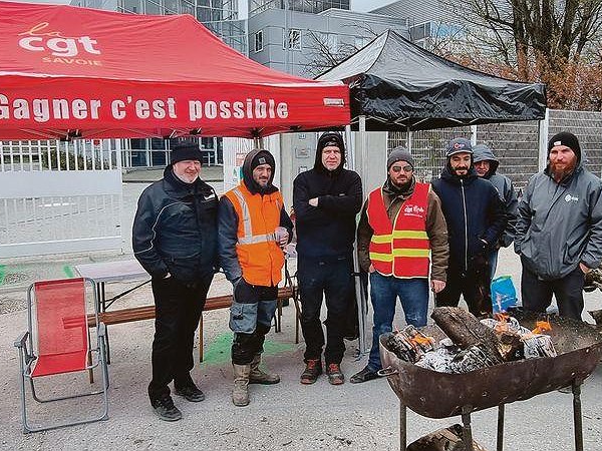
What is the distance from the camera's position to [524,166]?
1134 centimetres

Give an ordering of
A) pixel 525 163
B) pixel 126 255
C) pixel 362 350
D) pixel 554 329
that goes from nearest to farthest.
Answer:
1. pixel 554 329
2. pixel 362 350
3. pixel 126 255
4. pixel 525 163

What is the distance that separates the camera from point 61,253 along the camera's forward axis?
8.91 m

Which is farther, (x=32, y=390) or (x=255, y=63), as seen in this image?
(x=255, y=63)

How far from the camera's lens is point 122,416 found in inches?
153

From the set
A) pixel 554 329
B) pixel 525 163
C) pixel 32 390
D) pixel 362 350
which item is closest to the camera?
pixel 554 329

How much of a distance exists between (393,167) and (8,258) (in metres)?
6.88

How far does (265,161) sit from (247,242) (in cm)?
57

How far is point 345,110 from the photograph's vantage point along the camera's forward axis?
4.23 m

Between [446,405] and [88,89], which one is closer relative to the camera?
[446,405]

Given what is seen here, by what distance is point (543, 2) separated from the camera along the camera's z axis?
16.3 metres

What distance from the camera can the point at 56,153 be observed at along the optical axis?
871 centimetres

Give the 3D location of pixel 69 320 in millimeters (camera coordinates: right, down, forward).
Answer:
(-1682, 690, 4179)

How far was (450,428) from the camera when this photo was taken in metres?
3.03

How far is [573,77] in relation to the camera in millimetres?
14937

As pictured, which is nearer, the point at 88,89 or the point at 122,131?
the point at 88,89

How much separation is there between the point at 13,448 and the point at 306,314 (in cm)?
208

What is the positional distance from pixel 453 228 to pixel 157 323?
2363mm

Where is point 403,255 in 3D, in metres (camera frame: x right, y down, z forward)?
(0.73, 0.21, 4.06)

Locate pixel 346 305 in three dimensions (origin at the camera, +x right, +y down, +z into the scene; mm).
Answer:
(347, 604, 4333)

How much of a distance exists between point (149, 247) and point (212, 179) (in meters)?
24.1

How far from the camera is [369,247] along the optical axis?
4.31 meters

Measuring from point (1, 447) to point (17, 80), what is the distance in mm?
2198
